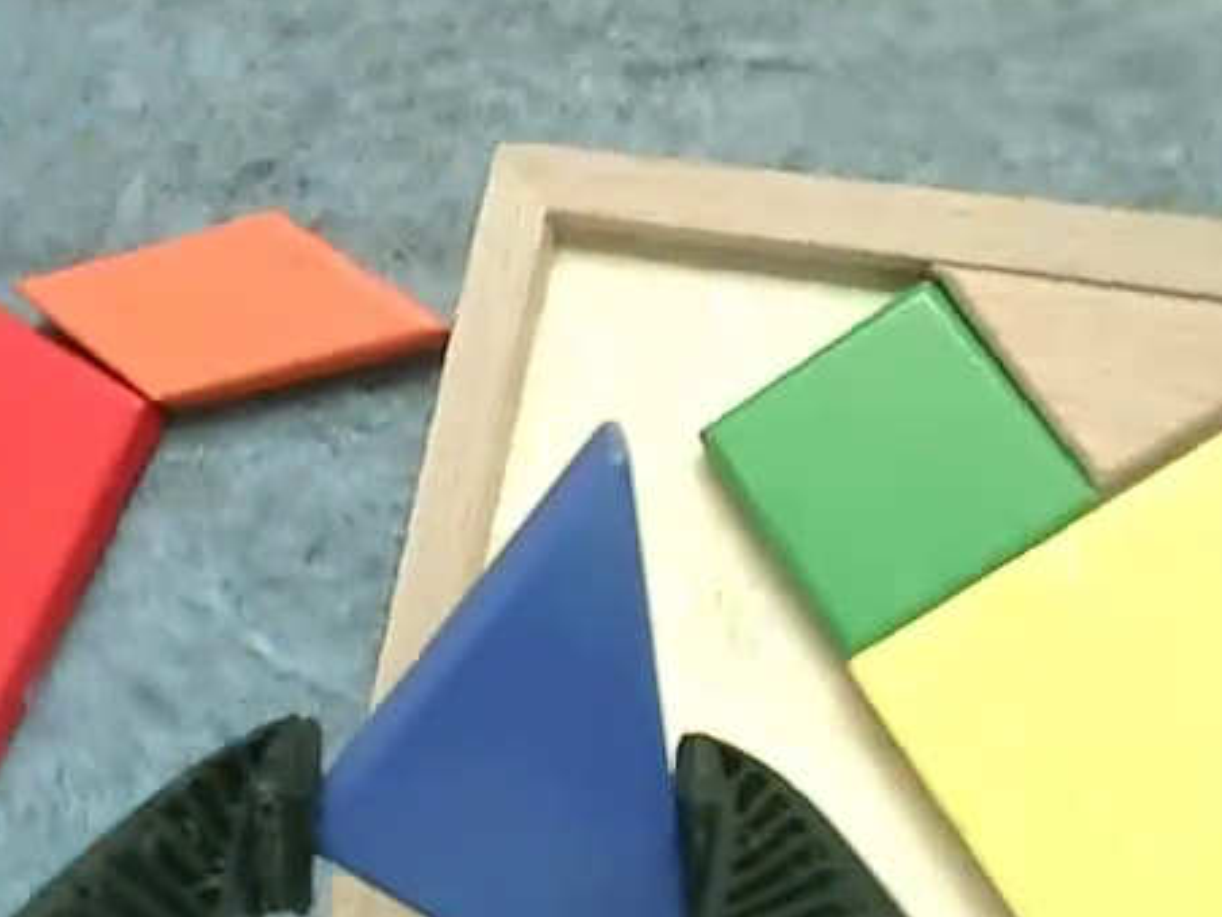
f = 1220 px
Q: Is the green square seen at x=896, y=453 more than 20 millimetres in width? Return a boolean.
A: True
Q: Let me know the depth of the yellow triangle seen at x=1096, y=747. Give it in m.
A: 0.145
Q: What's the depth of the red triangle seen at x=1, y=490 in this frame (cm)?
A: 19.9
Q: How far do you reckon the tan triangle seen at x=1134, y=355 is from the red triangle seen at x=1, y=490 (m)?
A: 0.165
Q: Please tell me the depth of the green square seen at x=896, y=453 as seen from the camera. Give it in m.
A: 0.157
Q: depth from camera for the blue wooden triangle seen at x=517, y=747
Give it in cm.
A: 11.2
